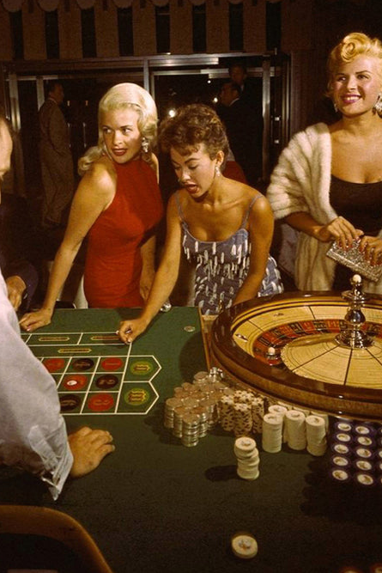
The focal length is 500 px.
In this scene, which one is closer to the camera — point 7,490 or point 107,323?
point 7,490

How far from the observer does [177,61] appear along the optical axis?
6.26 metres

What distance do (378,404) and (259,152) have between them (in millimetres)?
5861

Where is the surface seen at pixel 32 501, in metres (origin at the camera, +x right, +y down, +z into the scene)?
(-0.33, 0.44, 1.02)

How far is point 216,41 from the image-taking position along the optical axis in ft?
20.0

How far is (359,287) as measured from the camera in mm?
1544

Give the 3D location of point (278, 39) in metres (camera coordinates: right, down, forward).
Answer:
(1.09, -3.07, 6.18)

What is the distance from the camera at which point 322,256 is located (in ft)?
8.34

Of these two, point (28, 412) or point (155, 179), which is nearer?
point (28, 412)

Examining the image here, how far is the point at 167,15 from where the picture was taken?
6127 millimetres

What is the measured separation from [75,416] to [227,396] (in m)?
0.40

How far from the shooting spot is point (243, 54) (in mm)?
6215

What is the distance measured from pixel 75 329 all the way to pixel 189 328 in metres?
0.43

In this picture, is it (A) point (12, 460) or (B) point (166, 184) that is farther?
(B) point (166, 184)

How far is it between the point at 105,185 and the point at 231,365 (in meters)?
1.42

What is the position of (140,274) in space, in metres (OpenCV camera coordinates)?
(-0.28, -0.07, 2.73)

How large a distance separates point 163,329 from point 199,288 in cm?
74

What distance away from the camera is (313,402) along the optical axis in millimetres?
1212

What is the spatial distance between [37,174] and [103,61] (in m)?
1.77

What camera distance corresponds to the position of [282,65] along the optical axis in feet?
20.8

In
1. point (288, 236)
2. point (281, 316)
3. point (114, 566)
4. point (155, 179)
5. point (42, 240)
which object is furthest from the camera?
point (42, 240)

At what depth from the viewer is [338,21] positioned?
606 centimetres

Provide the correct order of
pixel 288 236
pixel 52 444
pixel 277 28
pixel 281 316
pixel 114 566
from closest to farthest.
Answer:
pixel 114 566, pixel 52 444, pixel 281 316, pixel 288 236, pixel 277 28
